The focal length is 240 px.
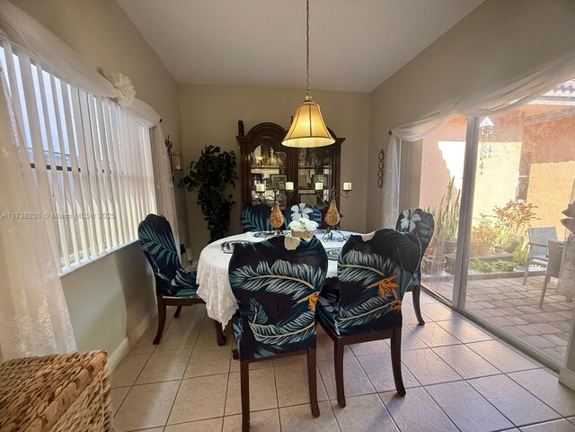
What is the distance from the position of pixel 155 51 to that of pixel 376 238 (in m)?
2.90

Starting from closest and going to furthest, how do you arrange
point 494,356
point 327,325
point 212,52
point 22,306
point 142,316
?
point 22,306 < point 327,325 < point 494,356 < point 142,316 < point 212,52

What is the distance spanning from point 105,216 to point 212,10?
180cm

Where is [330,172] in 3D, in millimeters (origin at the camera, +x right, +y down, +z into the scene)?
(608, -621, 3402)

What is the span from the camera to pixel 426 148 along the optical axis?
2.69 metres

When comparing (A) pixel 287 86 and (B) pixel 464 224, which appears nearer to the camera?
(B) pixel 464 224

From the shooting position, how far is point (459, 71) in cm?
210

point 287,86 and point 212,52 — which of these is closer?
point 212,52

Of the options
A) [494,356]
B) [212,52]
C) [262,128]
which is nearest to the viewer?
[494,356]

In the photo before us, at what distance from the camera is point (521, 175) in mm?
1811

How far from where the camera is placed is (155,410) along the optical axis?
1.32m

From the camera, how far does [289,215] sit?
2725 mm

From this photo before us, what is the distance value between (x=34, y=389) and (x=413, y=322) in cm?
238

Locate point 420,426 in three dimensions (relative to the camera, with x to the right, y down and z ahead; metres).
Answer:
(0.68, 1.07, 1.22)

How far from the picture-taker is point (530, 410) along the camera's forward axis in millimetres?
1292

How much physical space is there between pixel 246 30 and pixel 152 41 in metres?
0.95

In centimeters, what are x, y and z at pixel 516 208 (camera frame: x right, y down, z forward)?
(179, -6, 187)

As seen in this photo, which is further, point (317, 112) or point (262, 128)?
point (262, 128)

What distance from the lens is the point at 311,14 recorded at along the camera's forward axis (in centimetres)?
198

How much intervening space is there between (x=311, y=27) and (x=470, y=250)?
97.7 inches

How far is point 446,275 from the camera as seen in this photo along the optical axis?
8.14ft

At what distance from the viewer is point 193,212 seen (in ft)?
11.6

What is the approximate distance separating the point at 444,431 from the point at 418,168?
2.41 meters
